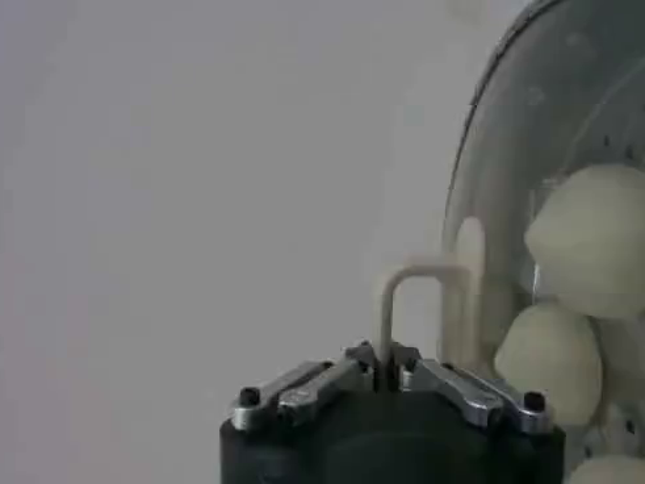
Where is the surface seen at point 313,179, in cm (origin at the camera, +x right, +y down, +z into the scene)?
(-1.0, -7.5, 52.2)

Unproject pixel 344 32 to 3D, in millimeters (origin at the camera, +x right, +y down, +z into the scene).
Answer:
(27, -246, 508)

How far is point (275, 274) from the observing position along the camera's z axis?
1.746ft

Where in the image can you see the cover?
[558, 78]

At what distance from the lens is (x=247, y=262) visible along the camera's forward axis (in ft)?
1.740

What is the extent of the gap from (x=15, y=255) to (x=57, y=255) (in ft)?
0.171

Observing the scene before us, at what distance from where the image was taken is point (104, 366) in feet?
1.800

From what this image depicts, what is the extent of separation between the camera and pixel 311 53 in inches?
20.10

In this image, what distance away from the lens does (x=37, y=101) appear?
530 mm

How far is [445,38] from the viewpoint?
1.645ft

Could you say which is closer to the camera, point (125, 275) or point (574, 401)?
point (574, 401)

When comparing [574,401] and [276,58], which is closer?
[574,401]

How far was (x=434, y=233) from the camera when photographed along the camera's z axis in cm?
52.5

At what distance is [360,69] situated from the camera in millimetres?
509

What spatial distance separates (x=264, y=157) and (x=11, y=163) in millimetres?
296

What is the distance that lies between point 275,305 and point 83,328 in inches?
9.23

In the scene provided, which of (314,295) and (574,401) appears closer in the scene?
(574,401)

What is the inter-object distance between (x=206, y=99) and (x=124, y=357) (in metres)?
0.326
